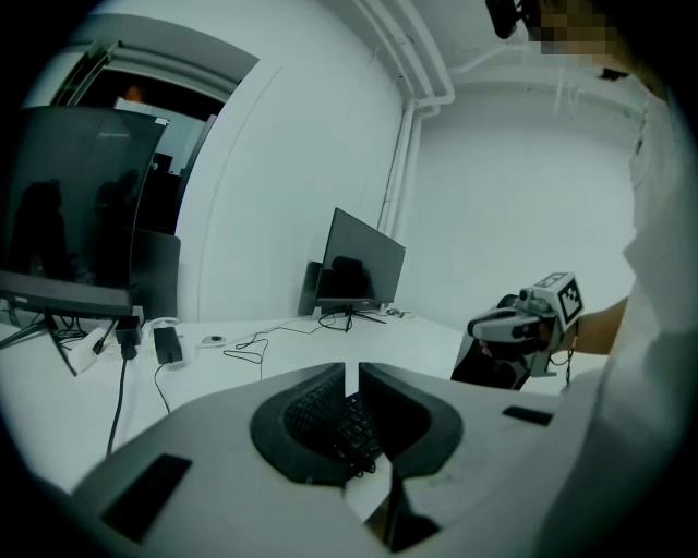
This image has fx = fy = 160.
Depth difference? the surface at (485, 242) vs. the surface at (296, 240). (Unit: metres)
0.314 metres
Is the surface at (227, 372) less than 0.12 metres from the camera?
nope
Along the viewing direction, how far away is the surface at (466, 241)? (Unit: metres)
1.104 metres
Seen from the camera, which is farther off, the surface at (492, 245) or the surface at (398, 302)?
the surface at (398, 302)
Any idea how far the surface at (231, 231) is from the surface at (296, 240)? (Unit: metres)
0.273 metres
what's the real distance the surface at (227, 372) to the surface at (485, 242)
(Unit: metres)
1.553 metres
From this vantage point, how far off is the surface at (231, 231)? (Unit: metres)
0.493 metres
